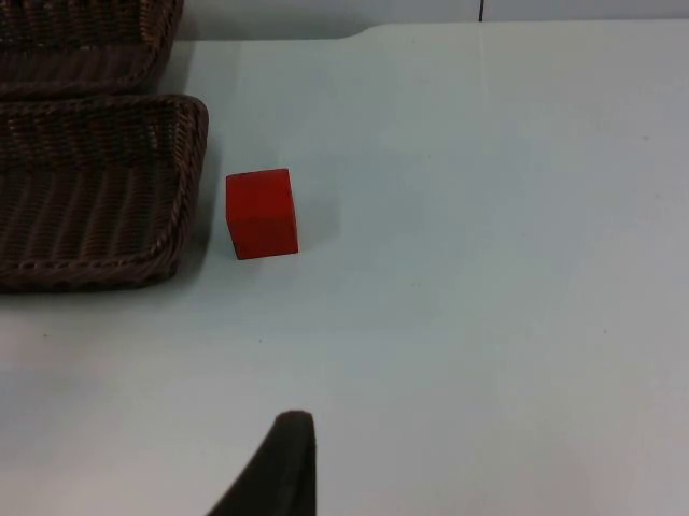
From the camera, how far is point (x=31, y=189) in centimetres? A rough figure will do. Format: JSON

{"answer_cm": 56}

Where along the depth axis is point (x=357, y=145), counting from the camera in centimetres? A rough figure will do. Format: JSON

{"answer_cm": 60}

What's the camera depth reading for point (x=468, y=426) in centimetres? A rough figure will do. Format: JSON

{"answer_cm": 42}

Which has the lower depth value, point (x=688, y=310) or point (x=416, y=487)? Format: JSON

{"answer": "point (x=416, y=487)"}

